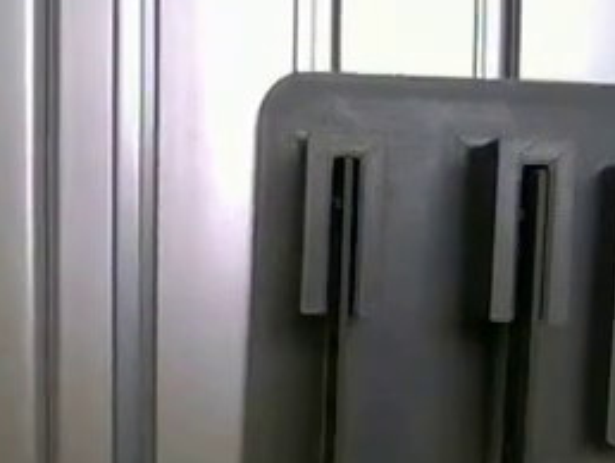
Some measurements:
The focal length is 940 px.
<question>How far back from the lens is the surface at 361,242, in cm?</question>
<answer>18.0 cm.</answer>
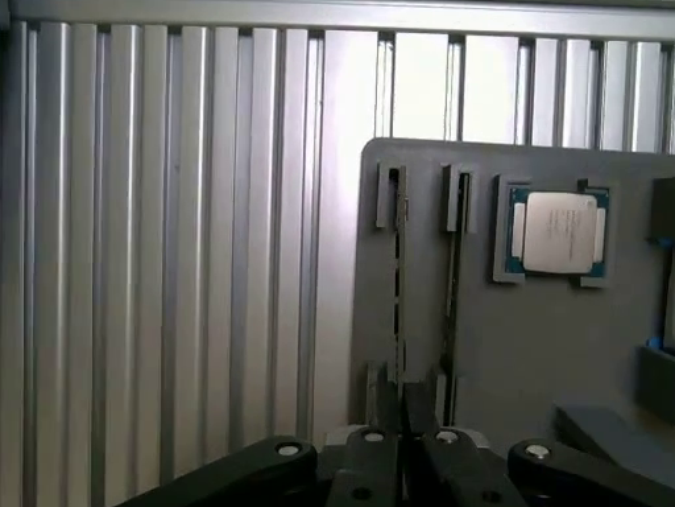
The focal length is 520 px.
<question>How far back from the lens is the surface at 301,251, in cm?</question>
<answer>29.7 cm.</answer>
